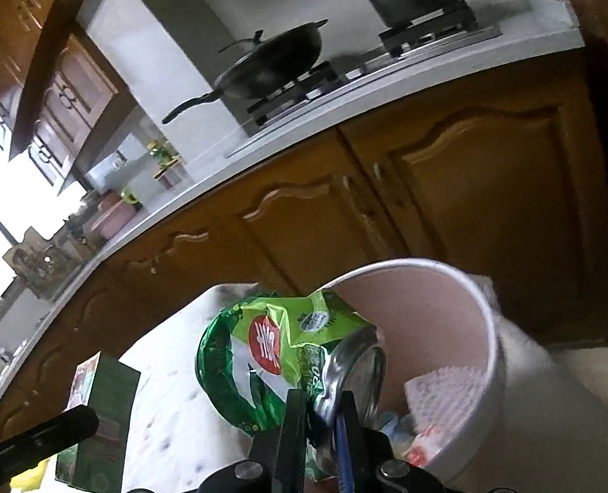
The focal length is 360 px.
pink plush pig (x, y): pink plush pig not found
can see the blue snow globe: false
estimated depth of the spot at pixel column 327, row 95: 70.4 cm
